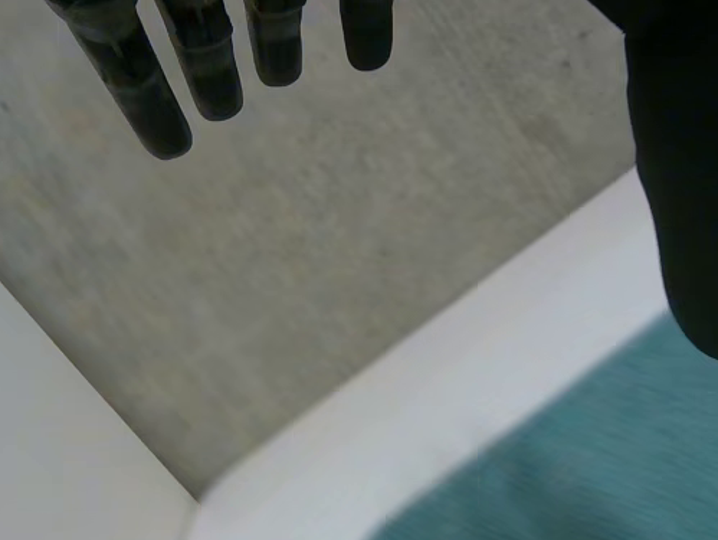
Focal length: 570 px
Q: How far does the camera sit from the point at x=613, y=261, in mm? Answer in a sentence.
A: Measured from the camera, the point at x=613, y=261 is 503 millimeters away.
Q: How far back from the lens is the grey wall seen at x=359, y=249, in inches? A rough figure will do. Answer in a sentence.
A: The distance from the camera to the grey wall seen at x=359, y=249 is 26 inches.
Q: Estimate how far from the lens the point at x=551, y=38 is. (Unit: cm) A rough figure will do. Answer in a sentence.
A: In camera coordinates, the point at x=551, y=38 has a depth of 66 centimeters.
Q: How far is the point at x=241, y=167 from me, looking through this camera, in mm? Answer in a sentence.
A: In camera coordinates, the point at x=241, y=167 has a depth of 644 millimeters.
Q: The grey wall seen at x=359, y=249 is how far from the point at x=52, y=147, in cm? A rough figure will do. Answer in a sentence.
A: Taking depth into account, the point at x=52, y=147 and the grey wall seen at x=359, y=249 are 35 centimeters apart.
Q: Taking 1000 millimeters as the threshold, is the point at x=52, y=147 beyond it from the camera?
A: nope
